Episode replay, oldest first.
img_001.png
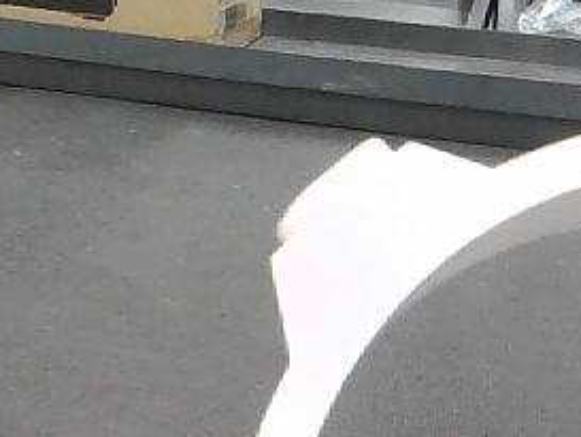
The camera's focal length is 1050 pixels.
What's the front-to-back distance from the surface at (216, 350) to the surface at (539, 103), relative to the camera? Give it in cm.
33.0

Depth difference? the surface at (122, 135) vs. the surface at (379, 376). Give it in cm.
35.3

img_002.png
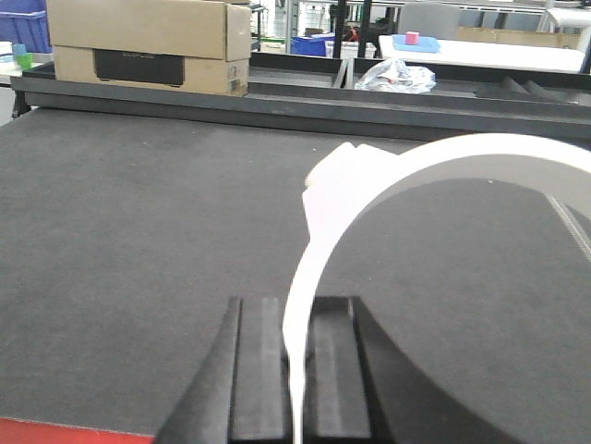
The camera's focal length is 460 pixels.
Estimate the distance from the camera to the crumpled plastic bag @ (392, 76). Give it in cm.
180.8

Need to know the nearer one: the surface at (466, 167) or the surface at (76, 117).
surface at (466, 167)

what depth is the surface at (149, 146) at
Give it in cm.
106.3

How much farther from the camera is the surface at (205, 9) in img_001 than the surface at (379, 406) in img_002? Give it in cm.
106.5

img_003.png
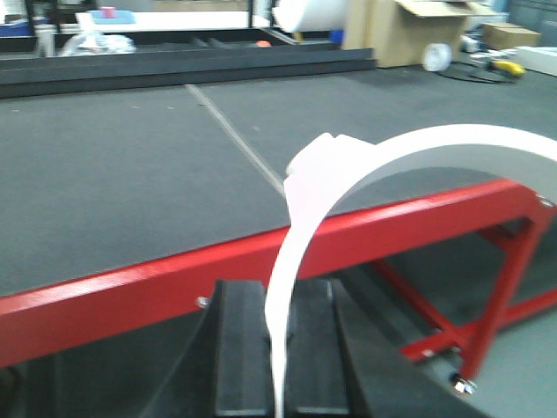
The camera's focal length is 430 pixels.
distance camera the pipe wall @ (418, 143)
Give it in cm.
14.0

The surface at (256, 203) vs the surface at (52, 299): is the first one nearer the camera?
no

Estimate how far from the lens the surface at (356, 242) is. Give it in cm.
75.8

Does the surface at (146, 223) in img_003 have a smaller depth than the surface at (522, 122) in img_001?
yes

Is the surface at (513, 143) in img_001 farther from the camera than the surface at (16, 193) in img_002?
yes

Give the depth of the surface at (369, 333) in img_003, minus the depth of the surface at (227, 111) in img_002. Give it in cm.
-109.6

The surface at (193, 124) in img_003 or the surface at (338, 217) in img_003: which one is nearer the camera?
surface at (338, 217) in img_003

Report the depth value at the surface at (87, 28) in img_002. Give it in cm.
116.1

